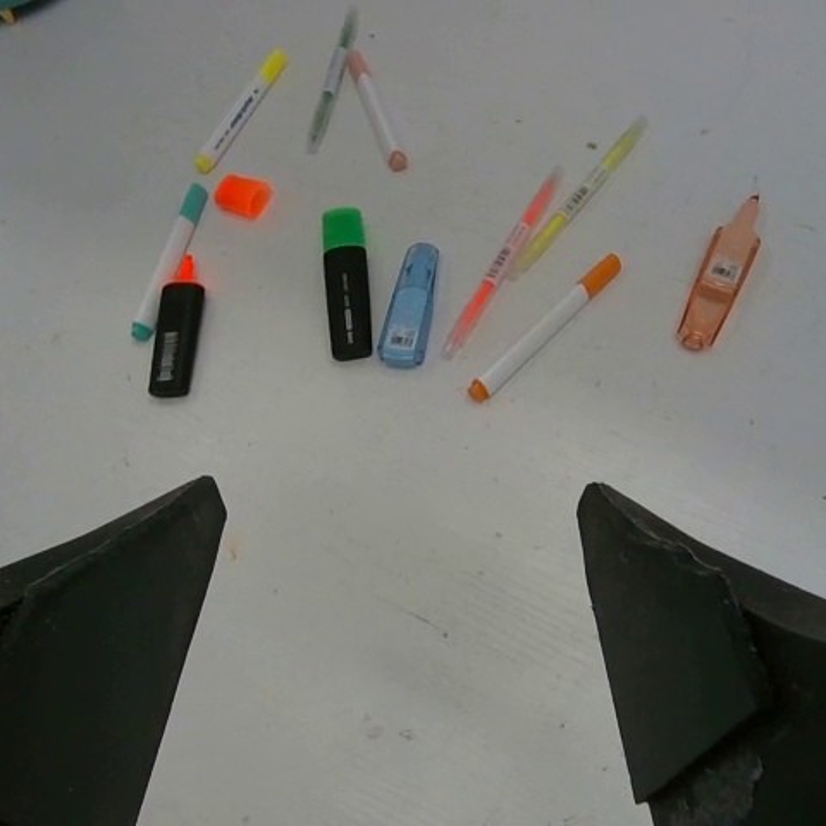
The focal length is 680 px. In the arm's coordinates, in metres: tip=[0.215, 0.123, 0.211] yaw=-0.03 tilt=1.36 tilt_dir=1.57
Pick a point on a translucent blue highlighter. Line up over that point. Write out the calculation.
Translucent blue highlighter: pixel (405, 331)
Spot straight below the gripper: (467, 643)
Error right in the picture ~ -0.031 m
Error up in the picture ~ 0.171 m
Picture right, in the arm's axes = (cos(yaw), sin(yaw)) = (cos(-0.03), sin(-0.03)) = (1.000, -0.030)
Picture up, in the arm's axes = (-sin(yaw), cos(yaw)) = (0.030, 1.000)
Move = error right * picture right + error up * picture up = -0.031 * (1.000, -0.030) + 0.171 * (0.030, 1.000) = (-0.026, 0.172) m
Target = tip + move = (0.215, 0.123) + (-0.026, 0.172) = (0.189, 0.295) m
Distance to move = sqrt((-0.026)**2 + 0.172**2) = 0.174 m
Lined up before the move (within 0.02 m)? 0.174 >= 0.02, so no
